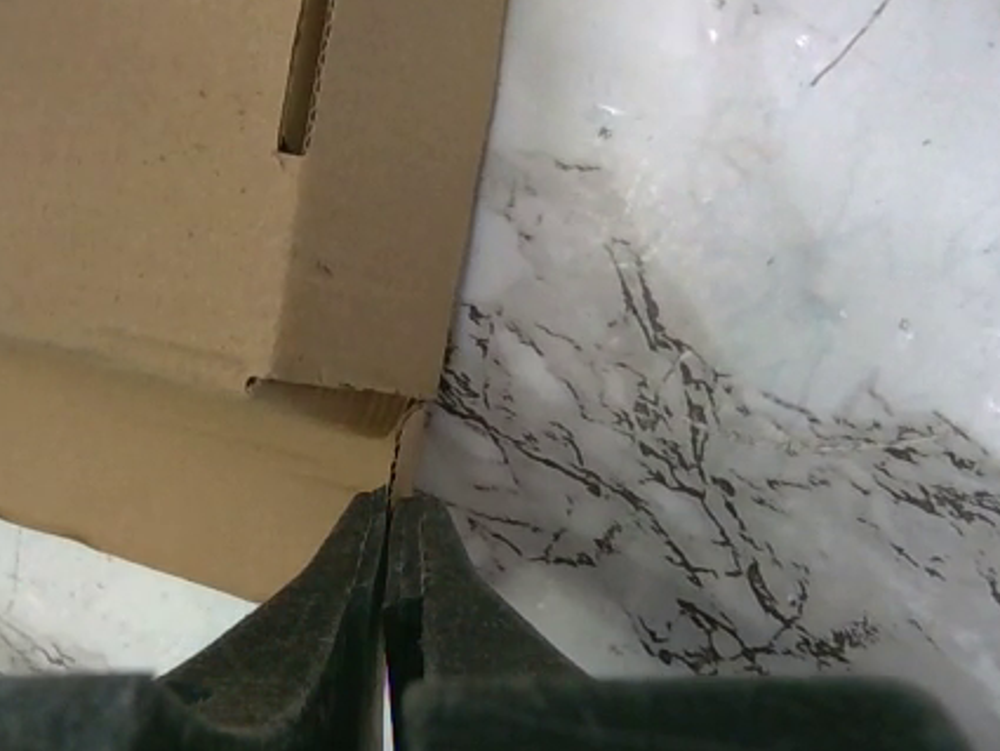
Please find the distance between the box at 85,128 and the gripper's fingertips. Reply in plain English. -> Straight-line range from the fingertips to the box at 85,128: 76 millimeters.
